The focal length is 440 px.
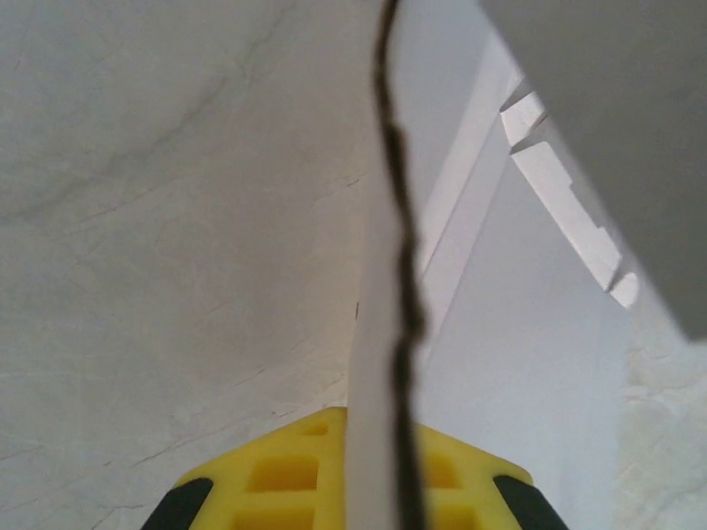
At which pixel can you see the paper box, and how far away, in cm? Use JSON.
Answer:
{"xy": [530, 363], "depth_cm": 26.7}

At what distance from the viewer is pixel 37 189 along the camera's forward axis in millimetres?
161

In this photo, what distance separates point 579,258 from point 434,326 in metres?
0.126

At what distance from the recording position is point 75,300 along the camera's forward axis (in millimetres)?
163

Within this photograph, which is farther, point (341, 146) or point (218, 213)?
point (341, 146)

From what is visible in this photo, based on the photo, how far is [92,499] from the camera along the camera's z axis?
0.161 m

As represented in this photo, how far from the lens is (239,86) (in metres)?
0.198

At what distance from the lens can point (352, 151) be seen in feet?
0.729

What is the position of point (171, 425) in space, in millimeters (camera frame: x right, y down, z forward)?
(-71, 65, 175)

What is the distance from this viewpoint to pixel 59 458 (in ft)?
0.516

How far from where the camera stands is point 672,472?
32.3 centimetres

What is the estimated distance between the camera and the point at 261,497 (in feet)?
0.191

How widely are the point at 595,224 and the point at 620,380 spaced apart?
0.112 m

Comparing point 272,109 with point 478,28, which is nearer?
point 272,109

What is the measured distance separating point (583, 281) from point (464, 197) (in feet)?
0.371

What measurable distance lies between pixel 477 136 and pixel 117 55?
19.0cm

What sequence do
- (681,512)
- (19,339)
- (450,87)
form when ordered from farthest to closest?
1. (681,512)
2. (450,87)
3. (19,339)

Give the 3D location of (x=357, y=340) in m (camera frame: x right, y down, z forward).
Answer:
(0.005, 0.038, 0.220)
